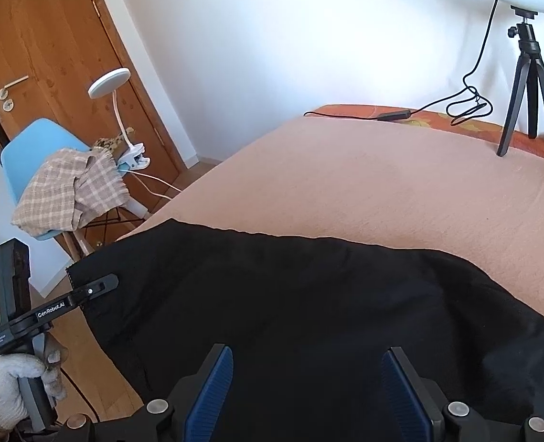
- peach blanket position in the image: 397,188
- the spot at 451,369 z-depth (centimeters): 15.4
- the checked cloth depth value (centimeters): 67.4
